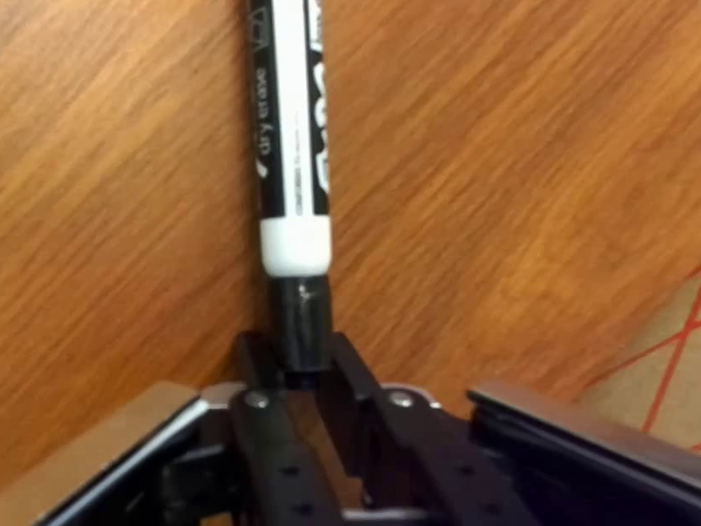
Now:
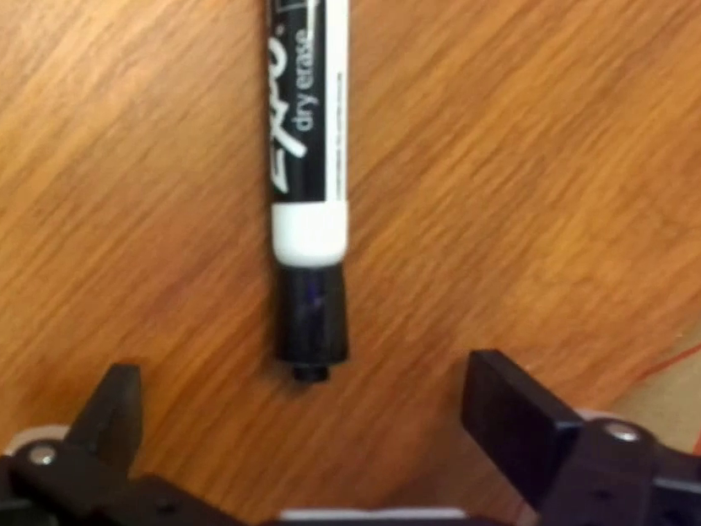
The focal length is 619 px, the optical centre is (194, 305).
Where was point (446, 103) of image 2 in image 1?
[429, 139]
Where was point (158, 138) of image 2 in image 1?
[181, 162]
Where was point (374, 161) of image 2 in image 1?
[368, 188]
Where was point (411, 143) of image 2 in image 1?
[399, 173]
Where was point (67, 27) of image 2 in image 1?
[105, 61]
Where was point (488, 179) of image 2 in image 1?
[464, 206]
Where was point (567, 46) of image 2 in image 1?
[529, 95]
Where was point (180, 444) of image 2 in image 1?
hidden
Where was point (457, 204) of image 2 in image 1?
[438, 227]
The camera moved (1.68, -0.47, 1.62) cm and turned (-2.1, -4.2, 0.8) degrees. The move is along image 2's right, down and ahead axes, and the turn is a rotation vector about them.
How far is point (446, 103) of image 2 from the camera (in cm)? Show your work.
Match in image 1: (429, 139)
Lens distortion: small
Corrected for the turn = (429, 139) rotated by (2.1, 4.2, -0.8) degrees = (483, 105)
Disparity in x = 483 - 446 = 37 px
Pixels from centre = 483 - 194 = 289 px
Depth = (focal length * move right - pixels from centre * move ahead) / disparity = (619 * 1.68 - 289 * 1.62) / 37 = (1039.92 - 468.18) / 37 = 571.74 / 37 = 15.5 cm
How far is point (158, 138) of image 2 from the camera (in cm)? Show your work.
Match in image 1: (181, 162)
Lens distortion: small
Corrected for the turn = (181, 162) rotated by (2.1, 4.2, -0.8) degrees = (224, 138)
Disparity in x = 224 - 158 = 66 px
Pixels from centre = 224 - 194 = 30 px
Depth = (focal length * move right - pixels from centre * move ahead) / disparity = (619 * 1.68 - 30 * 1.62) / 66 = (1039.92 - 48.6) / 66 = 991.32 / 66 = 15.0 cm
